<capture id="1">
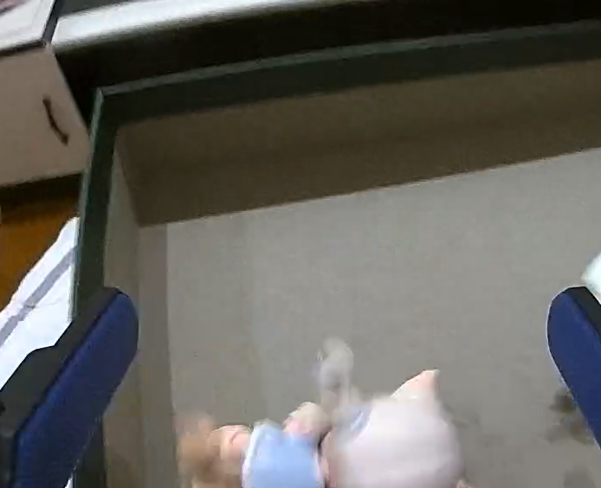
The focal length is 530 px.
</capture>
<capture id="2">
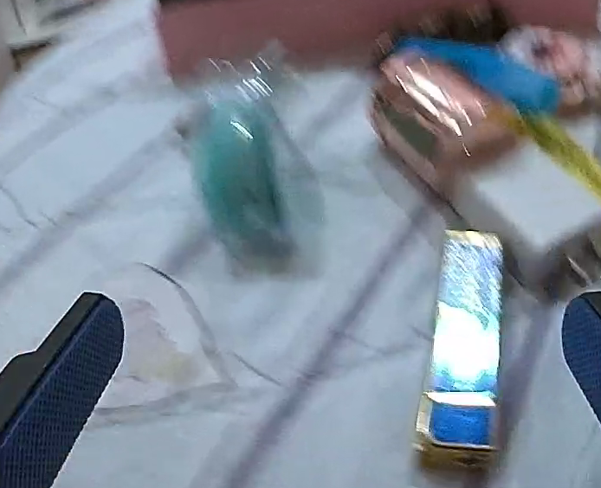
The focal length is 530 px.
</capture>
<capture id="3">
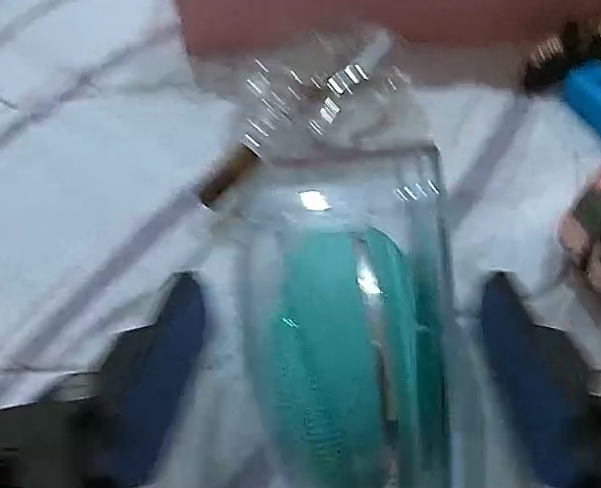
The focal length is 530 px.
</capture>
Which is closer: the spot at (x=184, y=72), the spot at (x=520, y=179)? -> The spot at (x=520, y=179) is the nearer one.
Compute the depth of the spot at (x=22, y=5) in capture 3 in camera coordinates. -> Close to 20.7 cm.
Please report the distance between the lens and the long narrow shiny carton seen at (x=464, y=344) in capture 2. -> Around 14.5 cm.
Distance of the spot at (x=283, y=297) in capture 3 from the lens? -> The spot at (x=283, y=297) in capture 3 sits about 8.6 cm away.
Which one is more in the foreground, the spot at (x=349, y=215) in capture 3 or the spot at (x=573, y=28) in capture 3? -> the spot at (x=349, y=215) in capture 3
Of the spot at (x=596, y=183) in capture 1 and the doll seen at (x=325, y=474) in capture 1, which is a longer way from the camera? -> The more distant is the spot at (x=596, y=183) in capture 1.
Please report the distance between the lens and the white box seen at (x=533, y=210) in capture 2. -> About 17.1 cm from the camera.
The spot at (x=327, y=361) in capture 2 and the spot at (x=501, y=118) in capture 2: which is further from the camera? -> The farther one is the spot at (x=501, y=118) in capture 2.
